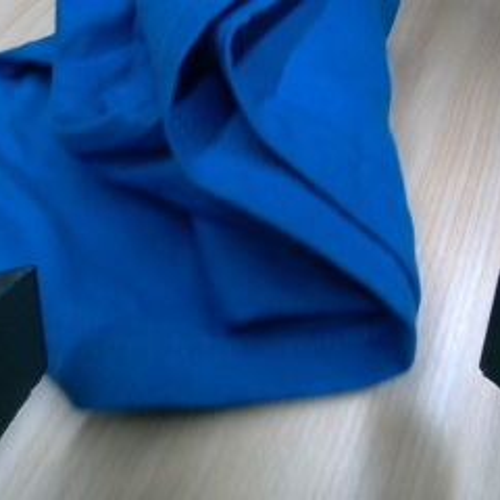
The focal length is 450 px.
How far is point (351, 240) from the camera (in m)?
0.089
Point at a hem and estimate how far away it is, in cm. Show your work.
Position in the image: (230, 380)
Edges: (57, 383), (413, 357)
Apparent size = √((413 − 57)² + (383 − 357)²) = 357 px
Real size ≈ 8.4 cm
Depth = focal length × real size ÷ apparent size = 450 × 8.4 ÷ 357 = 10.6 cm
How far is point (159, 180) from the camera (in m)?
0.103
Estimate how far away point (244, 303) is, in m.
0.094
